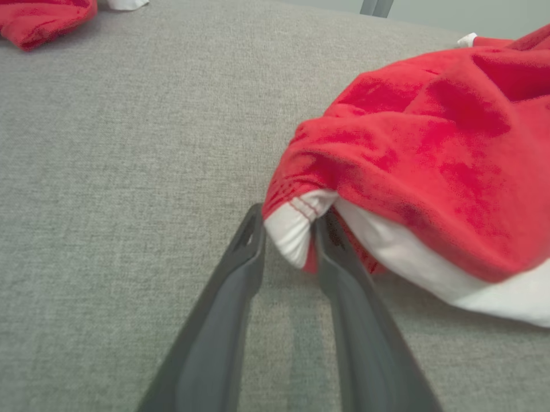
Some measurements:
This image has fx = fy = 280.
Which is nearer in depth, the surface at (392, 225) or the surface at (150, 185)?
the surface at (392, 225)
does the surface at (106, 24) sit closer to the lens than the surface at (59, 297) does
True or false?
false
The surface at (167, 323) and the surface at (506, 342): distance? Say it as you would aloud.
fourteen centimetres
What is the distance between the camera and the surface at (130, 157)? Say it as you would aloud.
fourteen centimetres
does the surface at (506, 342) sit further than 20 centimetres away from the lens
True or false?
false
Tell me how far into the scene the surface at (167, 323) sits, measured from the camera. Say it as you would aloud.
ten centimetres
